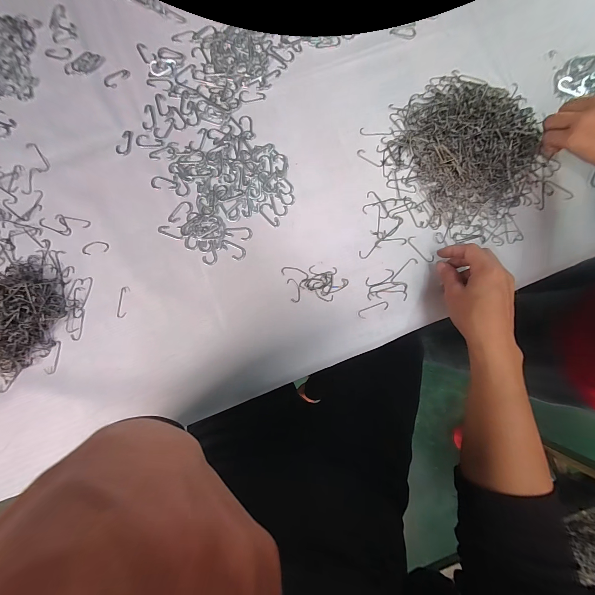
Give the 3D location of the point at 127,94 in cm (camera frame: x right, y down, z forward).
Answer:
(-23.6, -28.0, 35.6)

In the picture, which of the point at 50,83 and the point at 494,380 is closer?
the point at 494,380

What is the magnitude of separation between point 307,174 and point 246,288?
0.581ft

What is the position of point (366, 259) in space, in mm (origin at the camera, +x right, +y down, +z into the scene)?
(92, -50, 344)

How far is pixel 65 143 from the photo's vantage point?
0.341 m

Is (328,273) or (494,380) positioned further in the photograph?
(328,273)

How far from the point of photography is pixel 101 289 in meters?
0.335

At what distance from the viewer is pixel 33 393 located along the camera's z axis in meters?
0.321

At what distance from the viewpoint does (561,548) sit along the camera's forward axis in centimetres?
21.4

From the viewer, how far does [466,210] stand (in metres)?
0.349

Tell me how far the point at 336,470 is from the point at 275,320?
0.223 meters

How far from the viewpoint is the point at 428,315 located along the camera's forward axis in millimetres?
335

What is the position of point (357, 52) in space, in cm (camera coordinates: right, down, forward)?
(8.6, -35.0, 36.8)

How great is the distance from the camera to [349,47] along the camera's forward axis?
37.0cm

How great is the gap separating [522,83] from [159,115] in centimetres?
51.3

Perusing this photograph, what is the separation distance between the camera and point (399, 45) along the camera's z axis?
370 mm

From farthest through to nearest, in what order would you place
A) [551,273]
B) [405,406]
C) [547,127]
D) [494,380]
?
[405,406] > [551,273] > [547,127] > [494,380]

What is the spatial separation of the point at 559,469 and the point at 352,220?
1010mm

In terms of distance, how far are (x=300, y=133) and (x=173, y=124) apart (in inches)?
6.93

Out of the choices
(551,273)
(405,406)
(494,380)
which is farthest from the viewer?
(405,406)

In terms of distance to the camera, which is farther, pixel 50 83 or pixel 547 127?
pixel 50 83

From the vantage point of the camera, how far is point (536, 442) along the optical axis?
0.773 feet

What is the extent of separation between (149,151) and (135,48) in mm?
154
